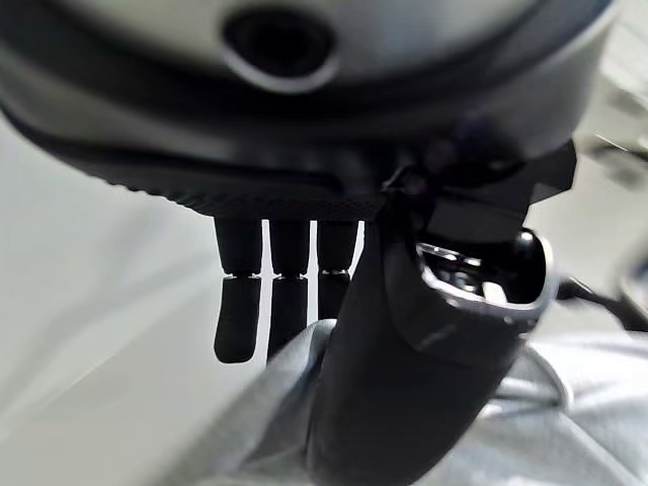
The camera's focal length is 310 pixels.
Question: Is the surface at x=361, y=303 nearer the camera than the surface at x=351, y=262, or is it the reverse?
[A] the surface at x=361, y=303 [B] the surface at x=351, y=262
Answer: [A] the surface at x=361, y=303

Question: Work out how far the surface at x=89, y=145 is from the camera's viewpoint.
[A] 6 cm [B] 3 cm [C] 9 cm
Answer: [A] 6 cm

Question: For this image, is the camera closer to the surface at x=342, y=254 or not, when compared with the surface at x=485, y=59?
[A] Yes [B] No
Answer: [B] No

Question: Tell me the distance from the camera to the surface at x=290, y=289.
[A] 7 cm [B] 3 cm [C] 15 cm [D] 2 cm
Answer: [C] 15 cm

